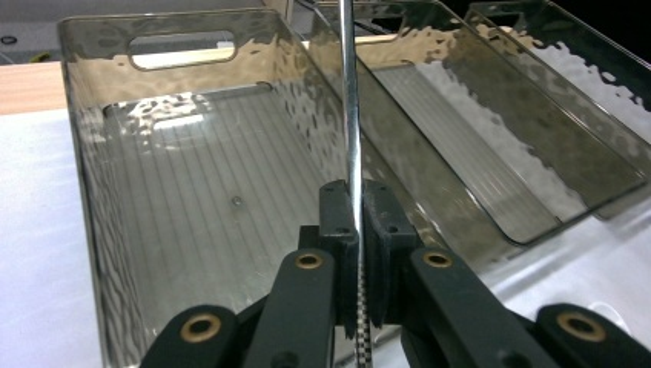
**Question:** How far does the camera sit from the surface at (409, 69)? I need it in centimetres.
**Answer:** 40.7 cm

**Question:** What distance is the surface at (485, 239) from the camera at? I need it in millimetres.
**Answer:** 192 mm

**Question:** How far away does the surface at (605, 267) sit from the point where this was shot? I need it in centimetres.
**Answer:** 28.1 cm

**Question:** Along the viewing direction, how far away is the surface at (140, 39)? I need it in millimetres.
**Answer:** 276 mm

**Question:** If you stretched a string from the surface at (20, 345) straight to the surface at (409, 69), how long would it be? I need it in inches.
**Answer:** 16.4 in

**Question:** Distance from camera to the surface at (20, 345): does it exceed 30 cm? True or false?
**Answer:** false

